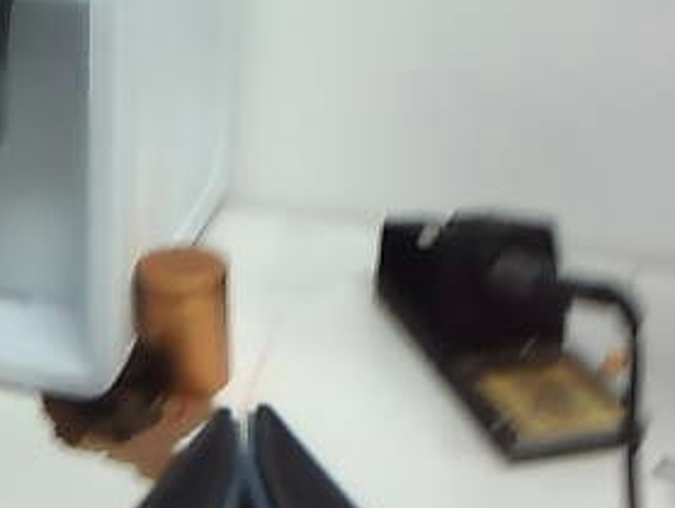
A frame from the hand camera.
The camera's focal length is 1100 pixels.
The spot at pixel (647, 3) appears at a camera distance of 686 mm.
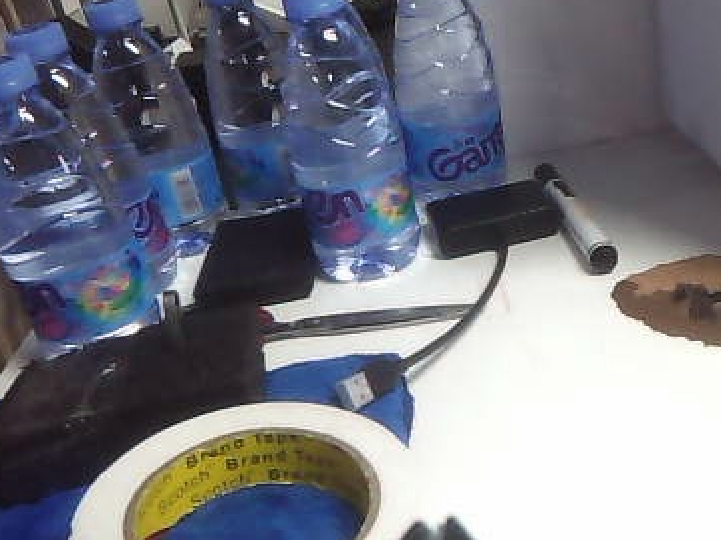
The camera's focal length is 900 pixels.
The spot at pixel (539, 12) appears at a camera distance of 624 mm.
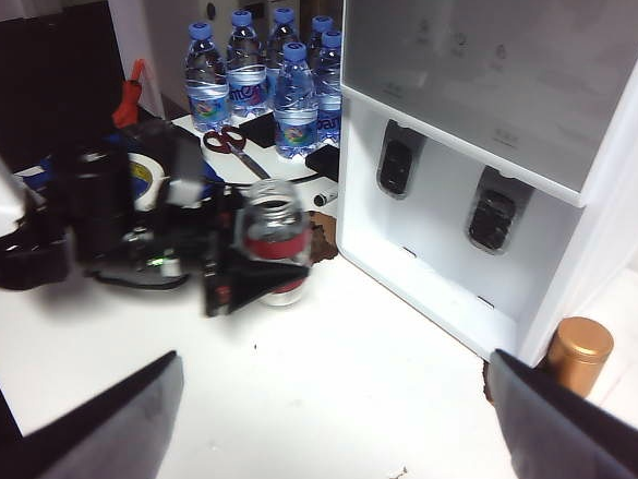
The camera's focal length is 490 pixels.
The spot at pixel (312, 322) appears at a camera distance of 533 mm.
